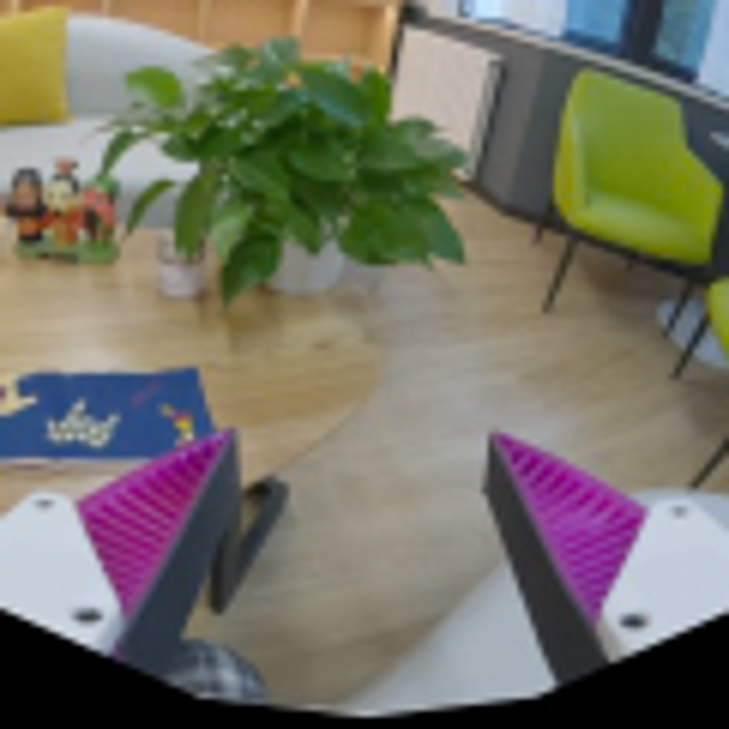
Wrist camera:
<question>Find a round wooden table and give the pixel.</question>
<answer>(x=286, y=358)</answer>
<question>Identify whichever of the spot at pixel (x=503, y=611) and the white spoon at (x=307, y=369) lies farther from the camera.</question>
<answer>not visible</answer>
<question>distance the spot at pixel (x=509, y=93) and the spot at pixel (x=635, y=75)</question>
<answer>2.1 feet</answer>
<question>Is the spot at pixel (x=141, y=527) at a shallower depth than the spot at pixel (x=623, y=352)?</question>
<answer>yep</answer>
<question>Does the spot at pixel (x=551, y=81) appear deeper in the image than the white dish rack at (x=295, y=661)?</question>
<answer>not in frame</answer>
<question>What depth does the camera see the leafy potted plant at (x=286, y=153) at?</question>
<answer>1.7 feet</answer>
